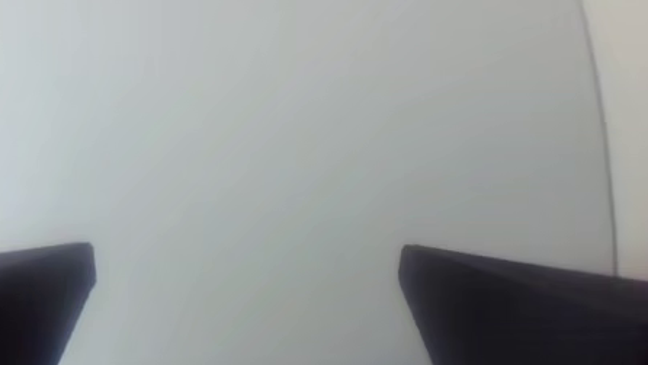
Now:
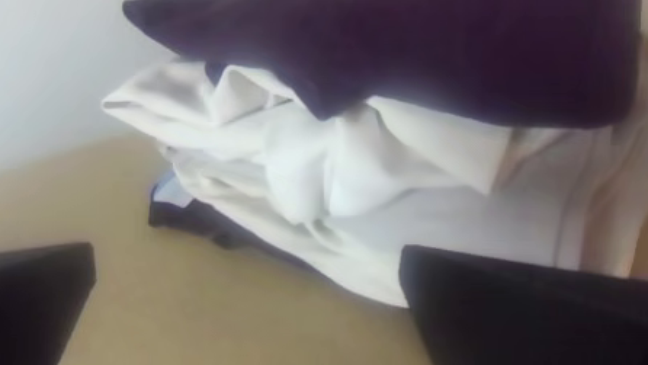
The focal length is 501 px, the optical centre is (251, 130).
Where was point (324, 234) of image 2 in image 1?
out of view
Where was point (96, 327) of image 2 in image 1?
out of view
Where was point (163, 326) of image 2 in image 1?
out of view
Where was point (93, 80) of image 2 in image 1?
out of view
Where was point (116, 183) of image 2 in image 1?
out of view
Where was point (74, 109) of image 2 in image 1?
out of view
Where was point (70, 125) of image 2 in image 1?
out of view
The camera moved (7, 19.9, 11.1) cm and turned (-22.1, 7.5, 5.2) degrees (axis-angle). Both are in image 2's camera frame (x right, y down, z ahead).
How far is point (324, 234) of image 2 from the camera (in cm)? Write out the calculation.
Same point in image 1: out of view, so can't triangulate
Depth ≈ 24.4 cm
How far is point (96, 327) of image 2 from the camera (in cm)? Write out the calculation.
Same point in image 1: out of view, so can't triangulate
Depth ≈ 27.9 cm
